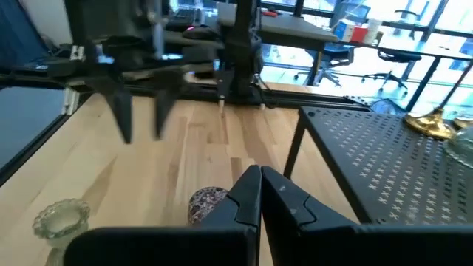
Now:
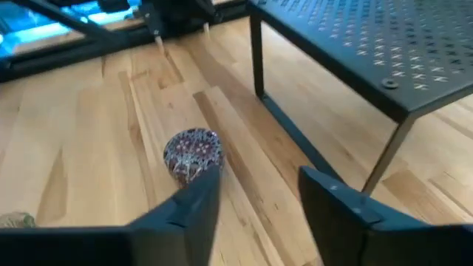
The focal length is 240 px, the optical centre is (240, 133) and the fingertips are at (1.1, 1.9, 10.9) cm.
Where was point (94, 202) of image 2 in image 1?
[121, 212]
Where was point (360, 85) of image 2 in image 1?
[359, 210]
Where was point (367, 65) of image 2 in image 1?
[372, 198]
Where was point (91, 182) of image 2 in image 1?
[125, 195]
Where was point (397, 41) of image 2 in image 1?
[405, 188]
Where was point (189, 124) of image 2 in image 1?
[218, 181]
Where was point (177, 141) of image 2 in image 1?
[204, 193]
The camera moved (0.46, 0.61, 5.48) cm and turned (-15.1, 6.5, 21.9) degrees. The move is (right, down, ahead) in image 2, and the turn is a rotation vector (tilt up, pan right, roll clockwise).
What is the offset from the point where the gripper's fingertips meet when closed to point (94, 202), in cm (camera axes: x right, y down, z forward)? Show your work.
In image 1: (121, 212)
Lens distortion: small
Corrected for the turn = (121, 212) rotated by (15.1, -6.5, -21.9) degrees = (123, 192)
Shift in x = 123 - 94 = 29 px
Pixels from centre = 123 - 240 = -117 px
Depth = (focal length × move right - pixels from centre × move ahead) / shift = (240 × 0.46 - (-117) × 5.48) / 29 = (110.4 - (-641.16)) / 29 = 751.56 / 29 = 25.9 cm
Right of the camera ≈ -16.0 cm
Down from the camera ≈ 7.5 cm
From the fingertips = (right, down, depth) - fingertips = (-16.0, 7.5, 25.9) - (1.1, 1.9, 10.9) = (-17.1, 5.6, 15.0) cm
Is that point where the fingertips would close? no
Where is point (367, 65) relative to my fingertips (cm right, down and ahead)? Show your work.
In image 1: (372, 198)
Lens distortion: small
Corrected for the turn = (372, 198) rotated by (15.1, -6.5, -21.9) degrees = (340, 88)
Shift in x = 340 - 367 = -27 px
Pixels from centre = 340 - 240 = 100 px
Depth = (focal length × move right - pixels from centre × move ahead) / shift = (240 × 0.46 - 100 × 5.48) / (-27) = (110.4 - 548) / (-27) = -437.6 / (-27) = 16.2 cm
Right of the camera ≈ 8.7 cm
Down from the camera ≈ -4.7 cm
From the fingertips = (right, down, depth) - fingertips = (8.7, -4.7, 16.2) - (1.1, 1.9, 10.9) = (7.6, -6.6, 5.3) cm
Is that point where the fingertips would close? no
